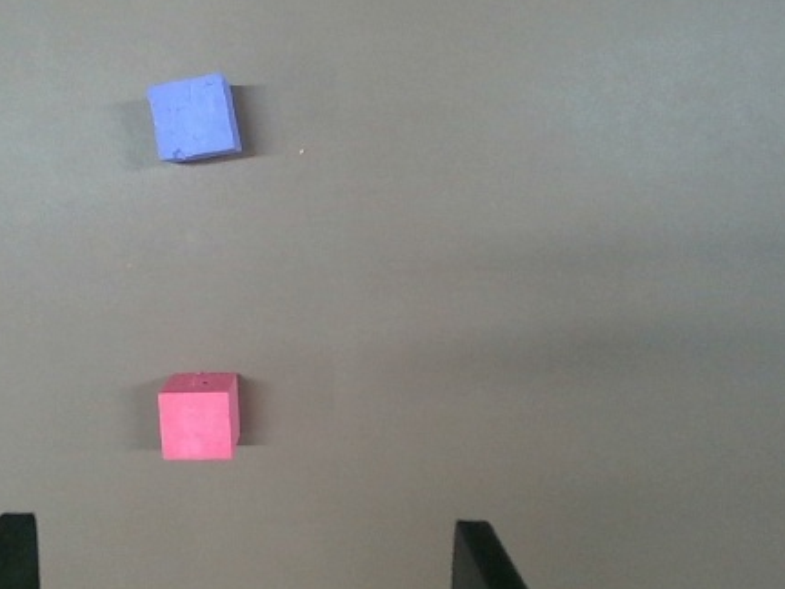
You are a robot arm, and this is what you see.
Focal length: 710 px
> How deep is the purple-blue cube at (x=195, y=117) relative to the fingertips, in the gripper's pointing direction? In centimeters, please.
40.8 cm
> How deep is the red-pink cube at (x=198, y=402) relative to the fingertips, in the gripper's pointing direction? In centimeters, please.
42.4 cm
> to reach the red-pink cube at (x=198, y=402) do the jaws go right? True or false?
False
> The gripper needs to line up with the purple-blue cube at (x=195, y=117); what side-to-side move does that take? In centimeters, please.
Left: 6.6 cm
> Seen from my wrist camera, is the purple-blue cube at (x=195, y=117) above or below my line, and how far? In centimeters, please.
Up: 16.6 cm
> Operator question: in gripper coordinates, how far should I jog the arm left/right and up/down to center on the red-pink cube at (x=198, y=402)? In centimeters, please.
Left: 6.8 cm, down: 6.7 cm
